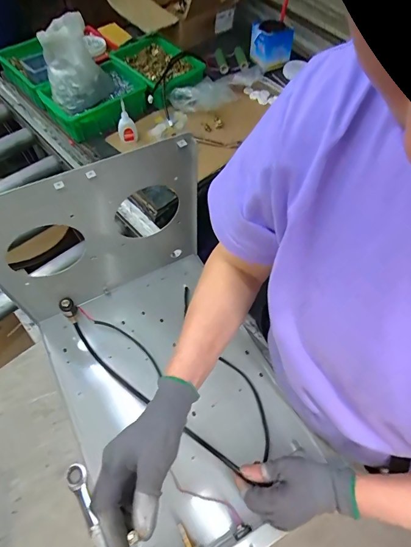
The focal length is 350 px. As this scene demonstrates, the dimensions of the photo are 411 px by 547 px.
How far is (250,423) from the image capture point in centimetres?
56.3

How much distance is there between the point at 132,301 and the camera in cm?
66.3

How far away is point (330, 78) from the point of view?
23.0 centimetres

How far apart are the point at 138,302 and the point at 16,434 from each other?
28.7cm

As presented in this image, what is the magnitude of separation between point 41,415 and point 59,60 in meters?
0.73

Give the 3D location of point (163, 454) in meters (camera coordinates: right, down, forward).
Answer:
(-0.041, 0.176, 0.342)

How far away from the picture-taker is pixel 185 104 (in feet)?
2.98

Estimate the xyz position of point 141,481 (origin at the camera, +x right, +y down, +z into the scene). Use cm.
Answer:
(-5.9, 19.1, 32.2)

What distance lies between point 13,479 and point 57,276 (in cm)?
31.2

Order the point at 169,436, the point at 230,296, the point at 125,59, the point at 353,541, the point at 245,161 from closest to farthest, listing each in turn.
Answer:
1. the point at 245,161
2. the point at 169,436
3. the point at 230,296
4. the point at 353,541
5. the point at 125,59

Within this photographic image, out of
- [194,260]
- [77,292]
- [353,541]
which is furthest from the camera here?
[194,260]

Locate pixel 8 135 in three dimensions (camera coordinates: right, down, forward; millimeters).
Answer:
(-498, -350, 888)

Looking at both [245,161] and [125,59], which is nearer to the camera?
[245,161]

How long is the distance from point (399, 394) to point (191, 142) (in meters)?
0.38

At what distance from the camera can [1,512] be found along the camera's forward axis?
1.657 ft

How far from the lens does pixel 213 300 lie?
0.42 meters

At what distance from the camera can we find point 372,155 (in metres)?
0.23

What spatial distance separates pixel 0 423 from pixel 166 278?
0.37 meters

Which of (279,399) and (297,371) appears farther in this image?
(279,399)

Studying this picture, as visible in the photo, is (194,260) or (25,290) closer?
(25,290)

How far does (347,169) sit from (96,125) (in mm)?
783

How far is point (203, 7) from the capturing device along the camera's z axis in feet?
3.38

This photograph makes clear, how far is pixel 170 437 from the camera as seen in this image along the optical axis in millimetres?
354
